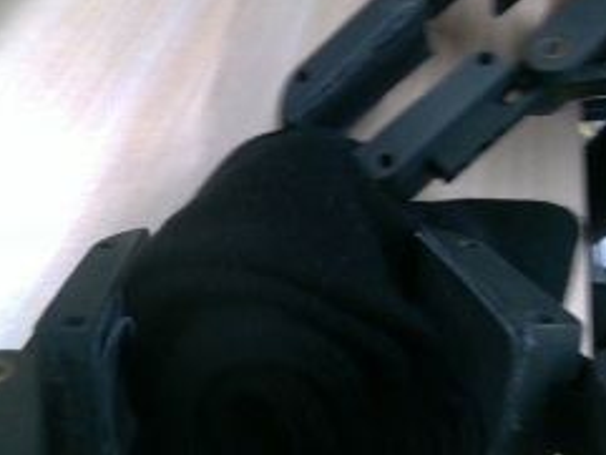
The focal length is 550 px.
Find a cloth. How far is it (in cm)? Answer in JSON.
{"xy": [315, 433], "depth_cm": 7.2}
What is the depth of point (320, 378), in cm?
7.1
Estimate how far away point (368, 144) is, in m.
0.104
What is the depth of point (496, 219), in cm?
10.5
